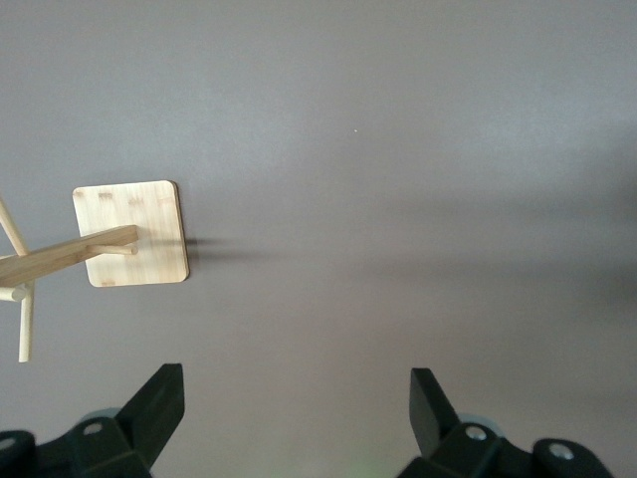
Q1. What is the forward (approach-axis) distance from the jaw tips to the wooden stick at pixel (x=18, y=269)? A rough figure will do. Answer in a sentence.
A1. The axial distance from the jaws to the wooden stick at pixel (x=18, y=269) is 20 cm.

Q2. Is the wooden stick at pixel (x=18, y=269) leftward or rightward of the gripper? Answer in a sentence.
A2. For alignment with the wooden stick at pixel (x=18, y=269), the direction of travel is left.

